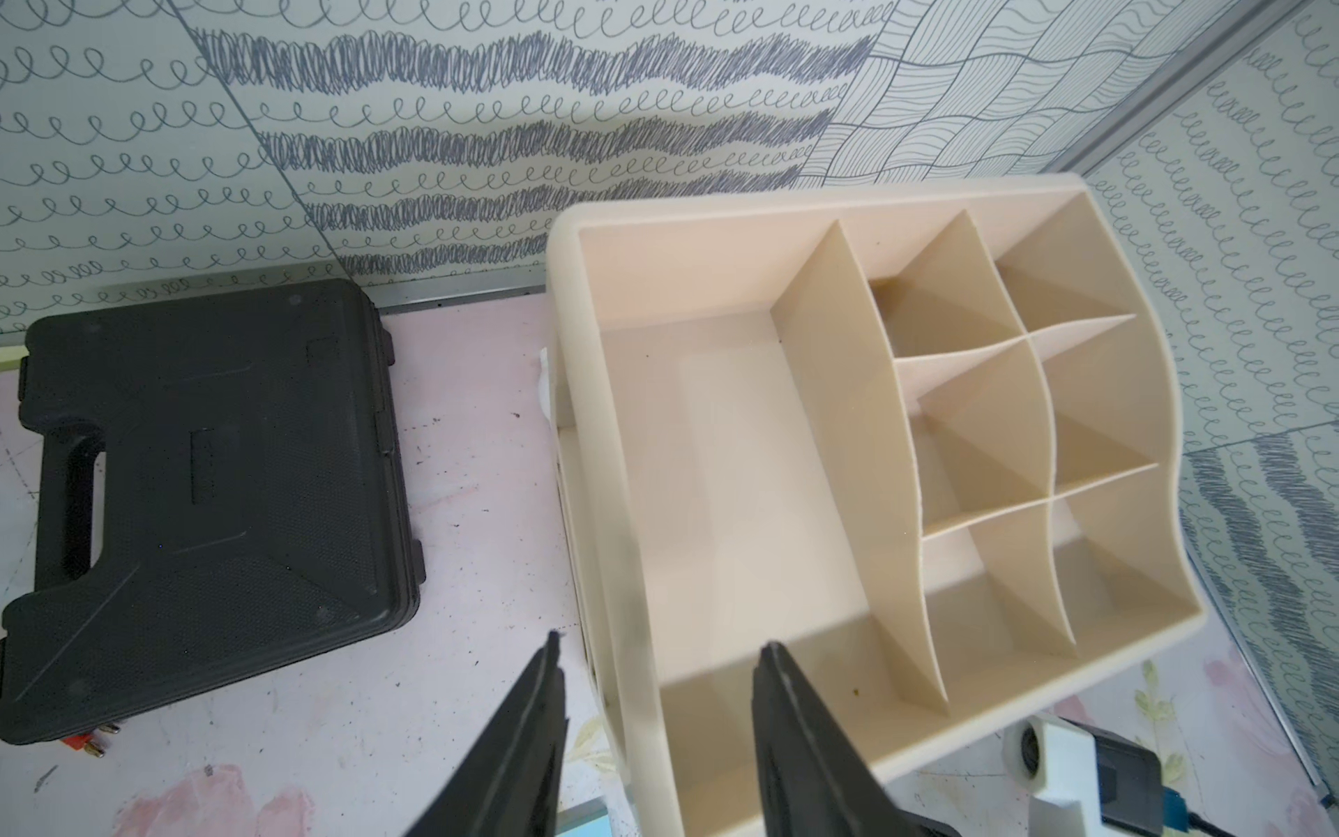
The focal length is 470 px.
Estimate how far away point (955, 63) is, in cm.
38.6
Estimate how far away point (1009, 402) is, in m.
0.170
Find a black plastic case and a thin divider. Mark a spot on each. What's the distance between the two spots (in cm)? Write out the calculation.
Black plastic case: pixel (230, 393), depth ≈ 29.6 cm
Thin divider: pixel (825, 315), depth ≈ 16.9 cm
Offset across the image ≈ 33.2 cm
Depth offset = 29.6 - 16.9 = 12.7 cm
Distance = sqrt(offset across the image^2 + depth offset^2) = sqrt(33.2^2 + 12.7^2) = 35.5 cm
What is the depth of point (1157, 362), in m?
0.169
